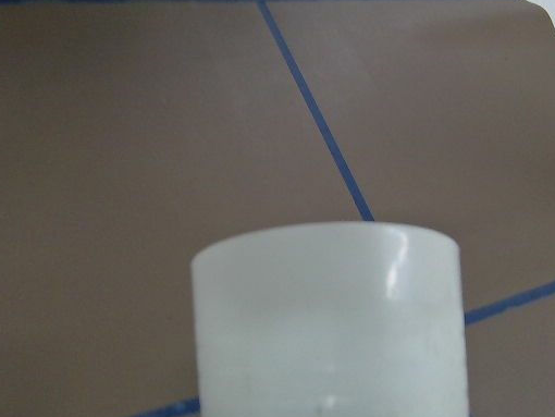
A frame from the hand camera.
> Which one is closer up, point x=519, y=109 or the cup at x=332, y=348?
the cup at x=332, y=348
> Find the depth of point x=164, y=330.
33.4 cm
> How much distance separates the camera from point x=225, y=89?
46.8 cm
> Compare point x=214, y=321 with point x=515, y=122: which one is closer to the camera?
point x=214, y=321
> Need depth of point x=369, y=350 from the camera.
9.6 cm
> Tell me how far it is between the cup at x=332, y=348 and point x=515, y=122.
52.5 cm
